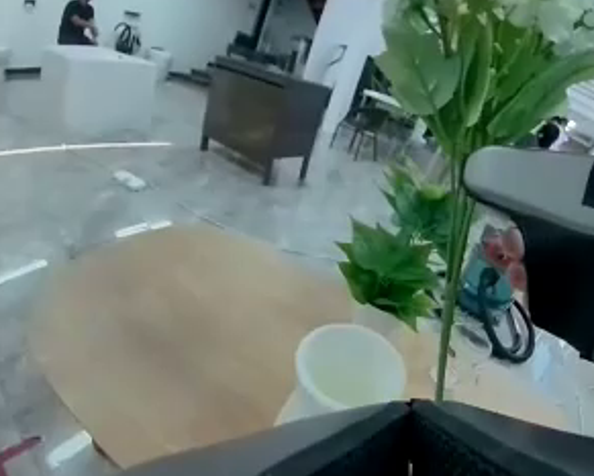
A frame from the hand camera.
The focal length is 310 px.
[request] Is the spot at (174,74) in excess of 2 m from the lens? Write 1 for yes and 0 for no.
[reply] 1
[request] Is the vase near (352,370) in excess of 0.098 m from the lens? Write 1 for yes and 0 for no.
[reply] 1
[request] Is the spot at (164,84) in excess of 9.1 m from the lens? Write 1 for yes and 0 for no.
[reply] 0
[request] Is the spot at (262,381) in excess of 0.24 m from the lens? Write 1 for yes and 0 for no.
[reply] 1
